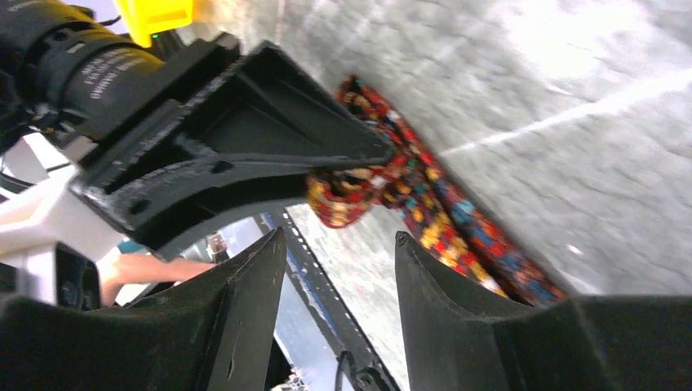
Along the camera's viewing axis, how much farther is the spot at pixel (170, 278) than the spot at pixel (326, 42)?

Roughly 709 millimeters

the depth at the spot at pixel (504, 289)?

Roughly 158 millimeters

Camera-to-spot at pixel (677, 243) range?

Roughly 104 millimeters

